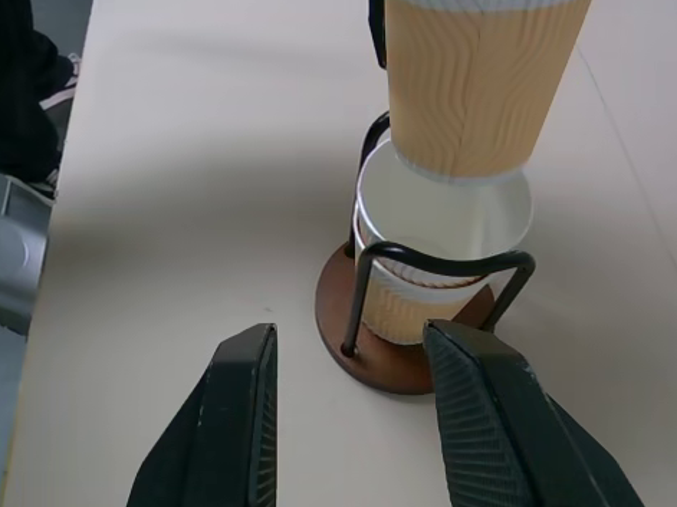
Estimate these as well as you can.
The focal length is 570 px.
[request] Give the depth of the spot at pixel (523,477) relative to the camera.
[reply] About 6.4 cm
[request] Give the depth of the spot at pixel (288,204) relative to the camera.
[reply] About 36.2 cm
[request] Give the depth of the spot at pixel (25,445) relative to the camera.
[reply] About 28.0 cm
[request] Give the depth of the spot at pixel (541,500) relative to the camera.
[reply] About 6.2 cm
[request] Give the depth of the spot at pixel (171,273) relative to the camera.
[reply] About 33.4 cm
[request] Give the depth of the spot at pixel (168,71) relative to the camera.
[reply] About 41.6 cm
